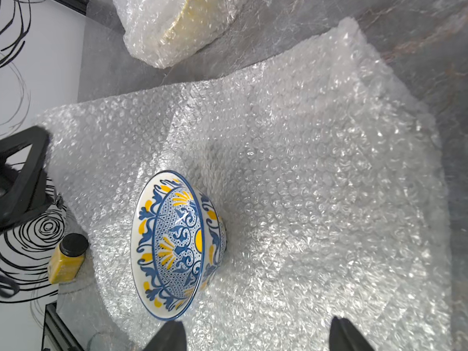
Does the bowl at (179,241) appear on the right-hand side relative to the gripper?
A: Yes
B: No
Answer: B
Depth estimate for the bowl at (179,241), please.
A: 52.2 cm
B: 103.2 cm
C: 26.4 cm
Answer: C
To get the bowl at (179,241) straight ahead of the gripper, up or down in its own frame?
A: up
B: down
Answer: B
